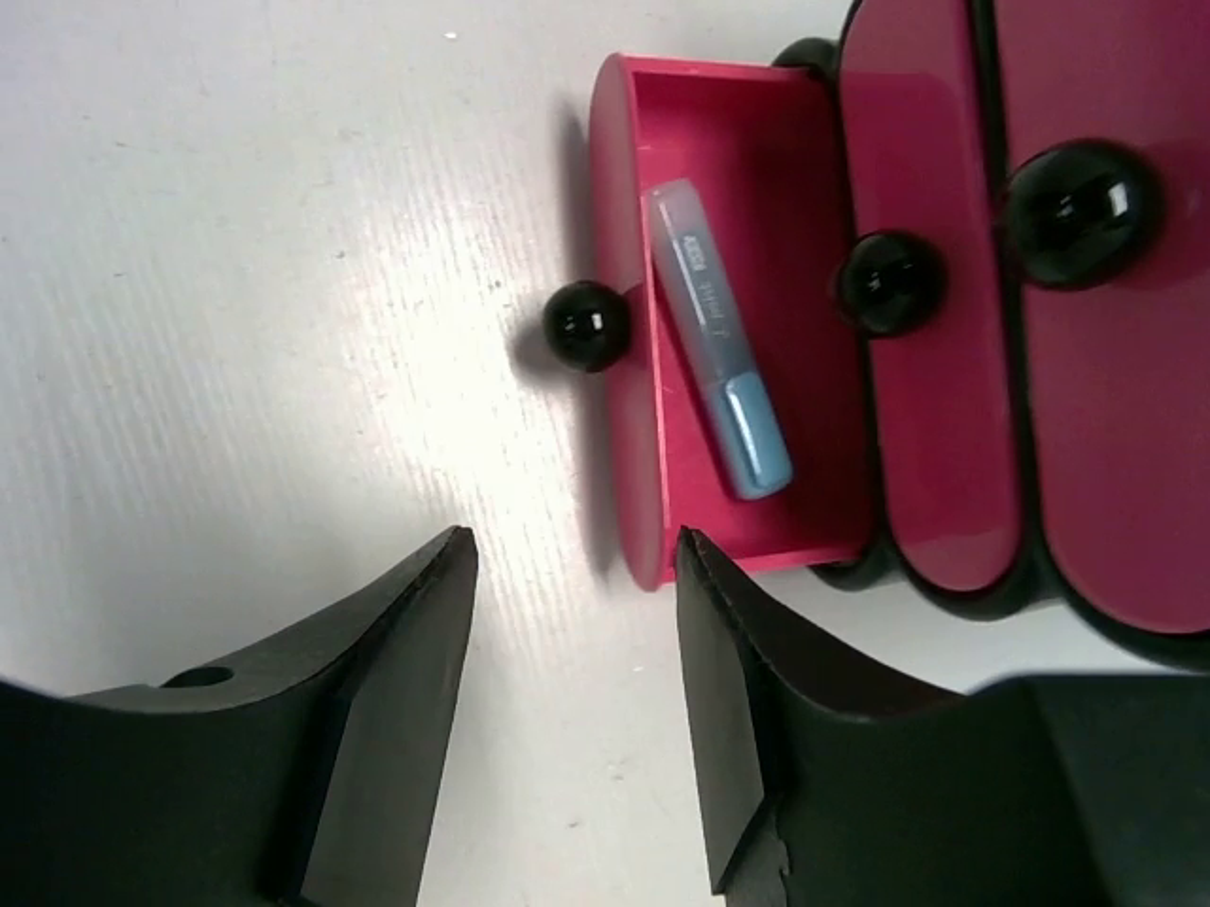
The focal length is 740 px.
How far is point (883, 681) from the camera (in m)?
0.076
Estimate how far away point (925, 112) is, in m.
0.202
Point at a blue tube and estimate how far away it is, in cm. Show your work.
Location: (721, 346)
Edges: (662, 185), (768, 496)
Span in the image = √((768 − 662)² + (496 − 185)²) = 329 px
Physical span ≈ 11.7 cm
Distance from the camera = focal length × physical span ÷ span in the image = 740 × 11.7 ÷ 329 = 26.3 cm
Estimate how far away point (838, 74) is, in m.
0.236
